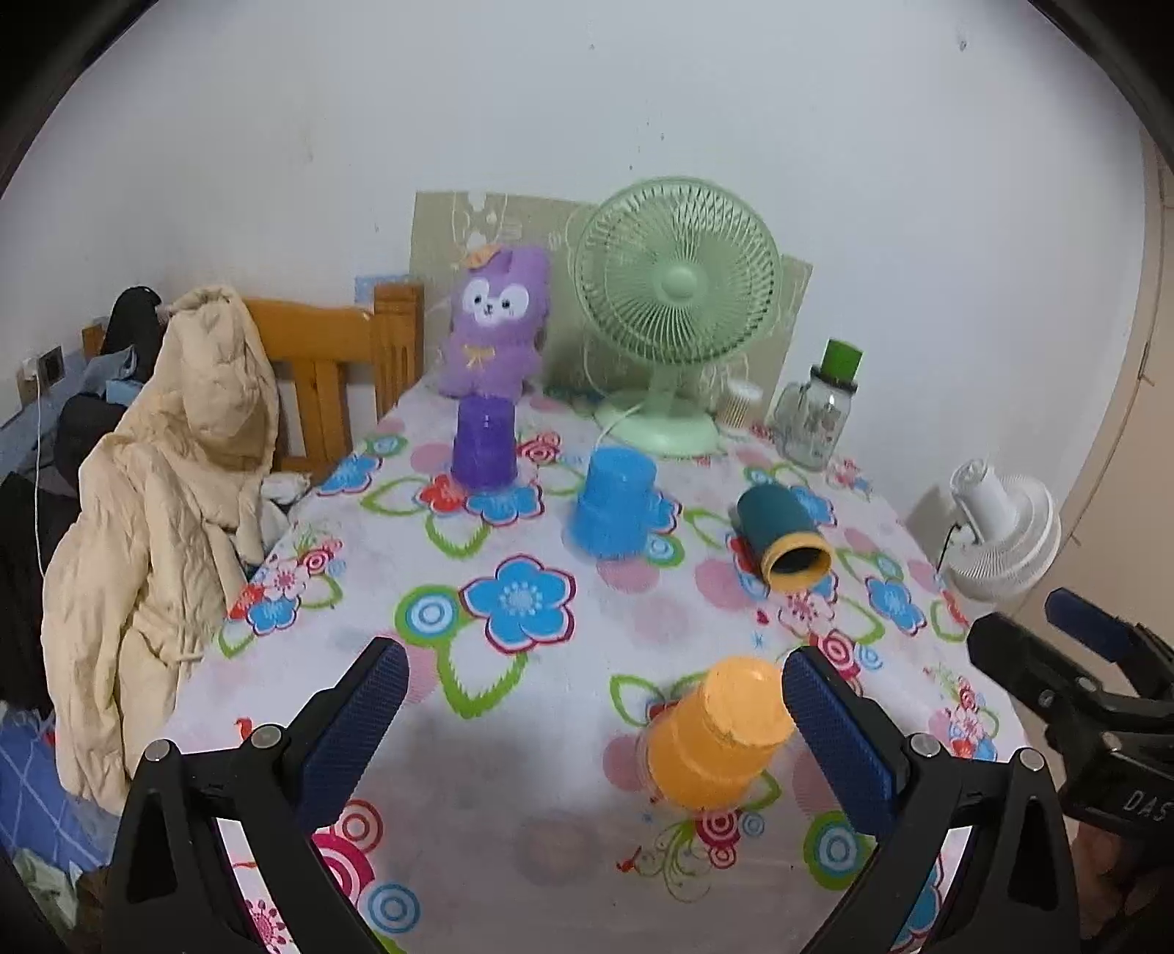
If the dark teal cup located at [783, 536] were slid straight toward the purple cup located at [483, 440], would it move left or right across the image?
Left

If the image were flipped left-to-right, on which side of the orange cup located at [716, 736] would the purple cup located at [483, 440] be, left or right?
Right

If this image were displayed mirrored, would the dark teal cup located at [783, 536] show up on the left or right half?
Left

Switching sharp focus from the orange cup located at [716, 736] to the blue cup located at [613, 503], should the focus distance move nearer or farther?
Farther

